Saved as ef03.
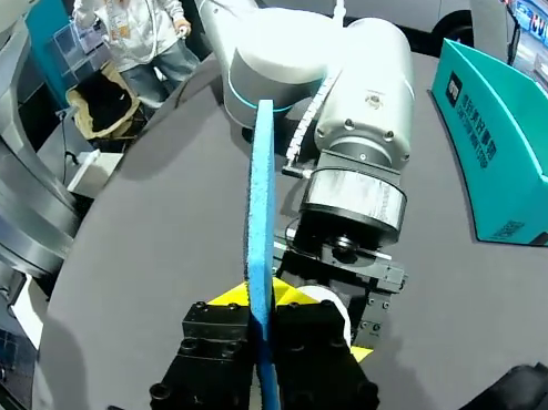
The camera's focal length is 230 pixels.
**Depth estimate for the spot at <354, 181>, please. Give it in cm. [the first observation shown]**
12.2 centimetres

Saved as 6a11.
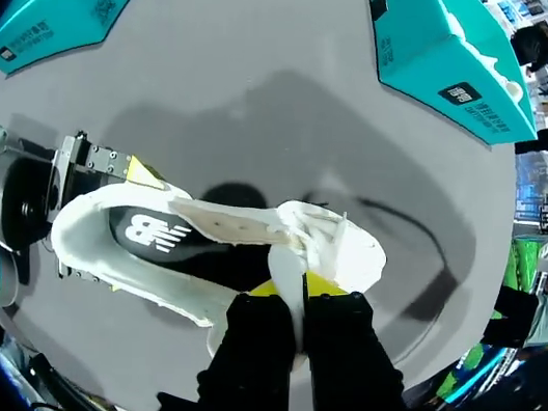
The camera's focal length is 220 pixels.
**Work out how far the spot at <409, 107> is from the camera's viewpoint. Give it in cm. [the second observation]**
25.5 centimetres

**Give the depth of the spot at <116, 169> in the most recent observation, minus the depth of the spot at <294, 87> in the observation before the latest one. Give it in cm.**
-7.4 centimetres

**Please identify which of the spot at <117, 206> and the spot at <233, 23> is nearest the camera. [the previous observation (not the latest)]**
The spot at <233, 23>

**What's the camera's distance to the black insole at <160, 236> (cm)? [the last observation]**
17.0 centimetres

